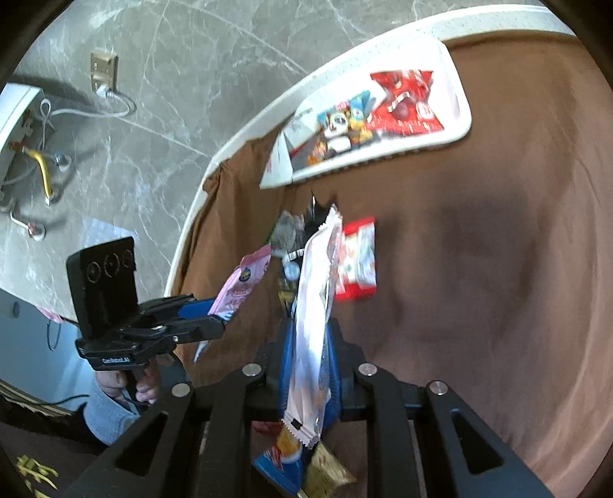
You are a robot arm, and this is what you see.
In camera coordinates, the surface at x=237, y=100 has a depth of 39.0 cm.
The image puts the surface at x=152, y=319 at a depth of 17.2 cm.
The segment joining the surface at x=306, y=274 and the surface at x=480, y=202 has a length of 13.7 cm.
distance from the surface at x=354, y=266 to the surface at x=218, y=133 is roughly 53.4 cm
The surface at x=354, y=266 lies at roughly 20.3 cm from the camera.
